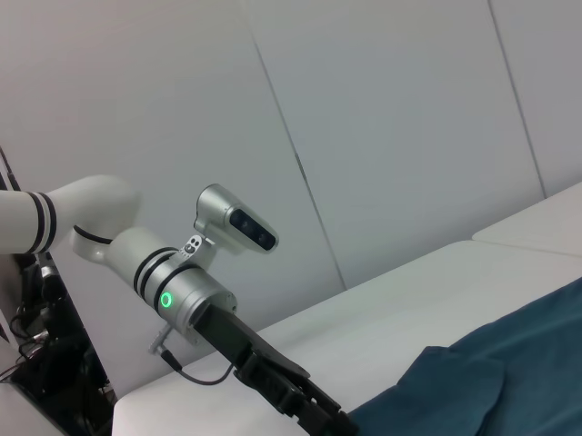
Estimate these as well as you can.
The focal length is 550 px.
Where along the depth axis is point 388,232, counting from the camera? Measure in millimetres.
Approx. 956 mm
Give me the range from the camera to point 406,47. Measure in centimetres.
Approx. 91.6 cm
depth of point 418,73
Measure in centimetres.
Approx. 92.6 cm
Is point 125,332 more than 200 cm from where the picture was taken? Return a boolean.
False
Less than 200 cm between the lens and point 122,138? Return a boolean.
True
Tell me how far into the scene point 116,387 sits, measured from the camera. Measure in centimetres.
Approx. 86.8 cm
